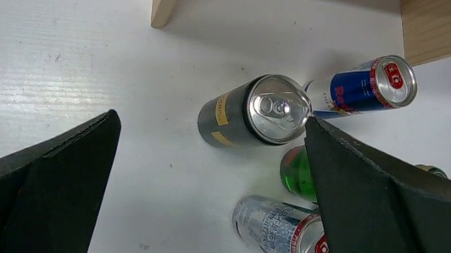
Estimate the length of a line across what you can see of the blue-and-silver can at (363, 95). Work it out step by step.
Real size ≈ 4.6 cm
Edges: (355, 68), (369, 111)
Size in pixels = √((369 - 355)² + (111 - 68)²) = 45 px
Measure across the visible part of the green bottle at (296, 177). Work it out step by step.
Real size ≈ 5.5 cm
Edges: (290, 150), (301, 197)
Size in pixels = √((301 - 290)² + (197 - 150)²) = 48 px
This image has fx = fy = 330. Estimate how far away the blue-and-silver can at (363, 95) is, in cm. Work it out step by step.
Depth = focal length · real size / size in pixels = 330 · 4.6 / 45 = 33.7 cm
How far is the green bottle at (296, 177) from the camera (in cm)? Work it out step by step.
Depth = focal length · real size / size in pixels = 330 · 5.5 / 48 = 37.8 cm
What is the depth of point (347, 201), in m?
0.098
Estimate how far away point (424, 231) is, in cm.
6.1
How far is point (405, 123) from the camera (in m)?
0.481
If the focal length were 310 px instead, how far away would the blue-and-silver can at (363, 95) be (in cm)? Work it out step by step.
Depth = focal length · real size / size in pixels = 310 · 4.6 / 45 = 31.7 cm
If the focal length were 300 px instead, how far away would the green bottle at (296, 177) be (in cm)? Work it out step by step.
Depth = focal length · real size / size in pixels = 300 · 5.5 / 48 = 34.4 cm
